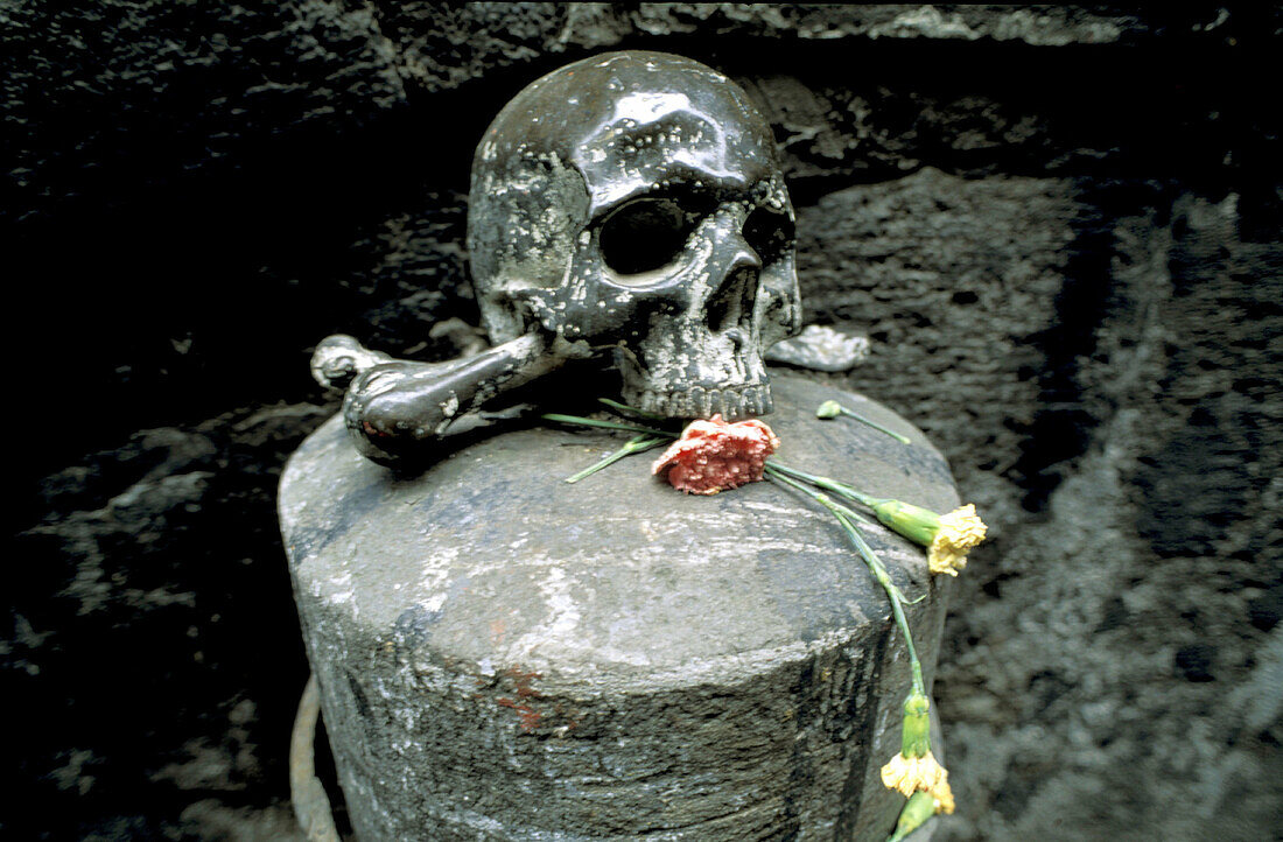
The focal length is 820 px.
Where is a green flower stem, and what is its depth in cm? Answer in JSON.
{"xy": [869, 561], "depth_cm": 36.3}
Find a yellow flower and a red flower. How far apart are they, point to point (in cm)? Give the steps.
Yellow flower: at (934, 532), depth ≈ 37.6 cm
Red flower: at (717, 456), depth ≈ 39.0 cm
Gap in the image plane ≈ 10.4 cm
Depth gap = 39.0 - 37.6 = 1.4 cm
Total distance = √(gap in the image plane² + depth gap²) = √(10.4² + 1.4²) = 10.5 cm
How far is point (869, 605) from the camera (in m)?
0.35
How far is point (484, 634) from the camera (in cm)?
33.3
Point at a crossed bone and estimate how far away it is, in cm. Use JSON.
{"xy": [430, 392], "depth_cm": 40.6}
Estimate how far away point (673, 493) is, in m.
0.40
